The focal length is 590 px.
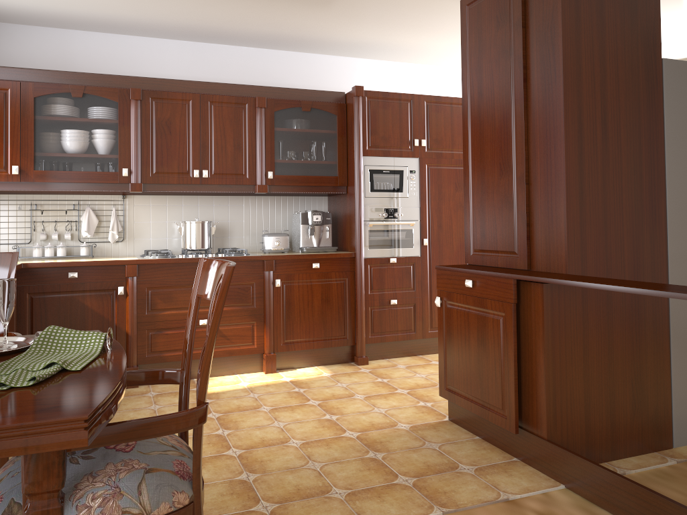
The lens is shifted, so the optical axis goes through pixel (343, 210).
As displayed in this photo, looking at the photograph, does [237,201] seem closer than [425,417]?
No

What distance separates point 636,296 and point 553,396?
60 cm

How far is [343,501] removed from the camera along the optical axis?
2.17 m

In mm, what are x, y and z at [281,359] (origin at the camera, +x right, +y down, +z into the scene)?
(-437, 1054, 4175)

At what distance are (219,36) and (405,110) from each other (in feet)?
4.96

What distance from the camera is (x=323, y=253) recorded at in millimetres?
4244

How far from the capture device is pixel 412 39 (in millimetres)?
4577

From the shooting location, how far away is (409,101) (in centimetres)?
459

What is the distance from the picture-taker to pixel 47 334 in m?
1.21

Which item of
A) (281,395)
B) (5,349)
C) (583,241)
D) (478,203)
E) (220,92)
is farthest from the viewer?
(220,92)

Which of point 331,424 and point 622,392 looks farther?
point 331,424

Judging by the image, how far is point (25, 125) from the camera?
3.71 metres

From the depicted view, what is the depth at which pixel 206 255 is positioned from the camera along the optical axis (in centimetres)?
413

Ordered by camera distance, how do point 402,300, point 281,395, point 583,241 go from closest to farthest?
1. point 583,241
2. point 281,395
3. point 402,300

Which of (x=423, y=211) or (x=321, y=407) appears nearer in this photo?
(x=321, y=407)

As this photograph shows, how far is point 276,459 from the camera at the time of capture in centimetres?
258

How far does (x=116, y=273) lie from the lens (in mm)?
3775

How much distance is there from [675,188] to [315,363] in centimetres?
261

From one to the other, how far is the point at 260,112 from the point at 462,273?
208 cm

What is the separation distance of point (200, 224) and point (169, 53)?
1.37 m

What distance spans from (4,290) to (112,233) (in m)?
3.12

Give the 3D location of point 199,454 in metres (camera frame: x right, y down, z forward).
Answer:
(-0.27, 0.45, 1.09)

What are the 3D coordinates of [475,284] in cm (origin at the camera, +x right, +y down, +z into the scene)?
(61, 34, 274)
